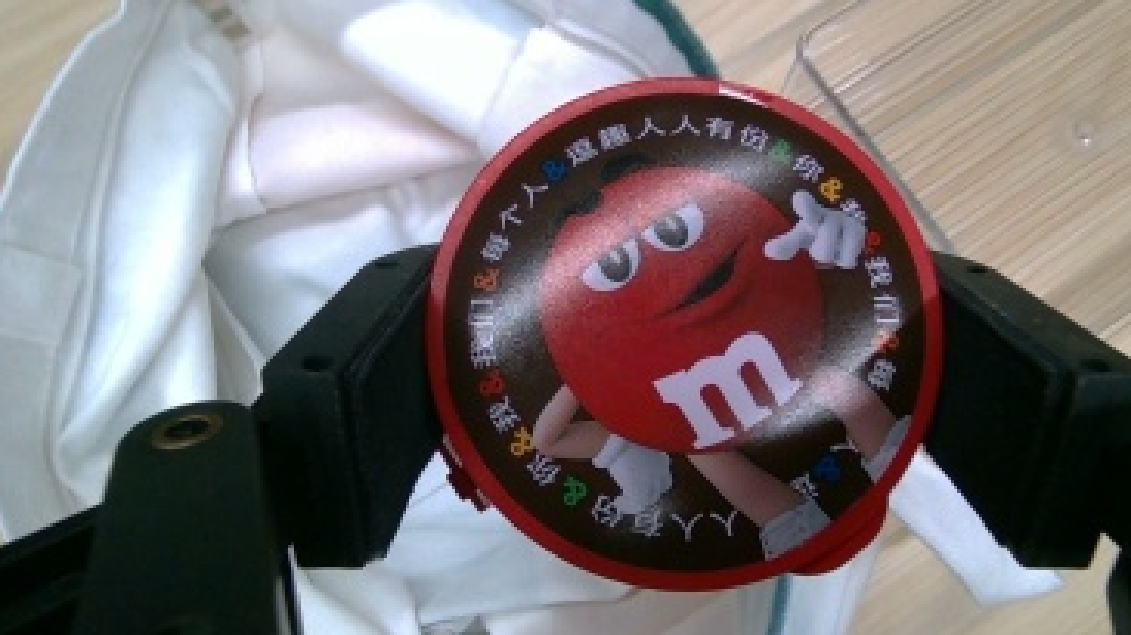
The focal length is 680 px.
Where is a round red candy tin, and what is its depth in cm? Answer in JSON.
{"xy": [686, 345], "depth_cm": 7.4}
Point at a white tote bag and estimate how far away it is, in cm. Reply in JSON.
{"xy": [326, 57], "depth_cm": 26.5}
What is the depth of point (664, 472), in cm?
7.3
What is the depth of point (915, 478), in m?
0.181
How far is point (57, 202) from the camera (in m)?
0.199
